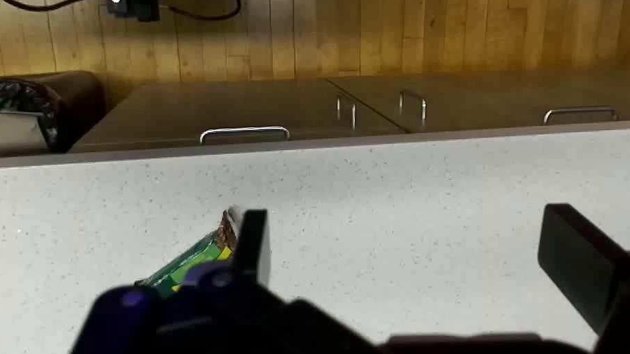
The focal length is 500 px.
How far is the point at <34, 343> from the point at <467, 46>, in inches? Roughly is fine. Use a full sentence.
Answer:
As the crow flies, the point at <34, 343> to the point at <467, 46> is 47 inches.
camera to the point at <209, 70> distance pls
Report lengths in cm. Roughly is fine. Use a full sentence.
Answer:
The distance from the camera to the point at <209, 70> is 125 centimeters.
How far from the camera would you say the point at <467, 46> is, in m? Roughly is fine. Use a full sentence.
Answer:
The depth of the point at <467, 46> is 1.35 meters.
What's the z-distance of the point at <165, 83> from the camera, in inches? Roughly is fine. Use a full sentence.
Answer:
The point at <165, 83> sits 49 inches from the camera.
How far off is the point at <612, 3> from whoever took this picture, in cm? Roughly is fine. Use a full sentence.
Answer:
The range from the camera to the point at <612, 3> is 138 centimeters.
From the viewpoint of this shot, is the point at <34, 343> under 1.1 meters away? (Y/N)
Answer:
Y
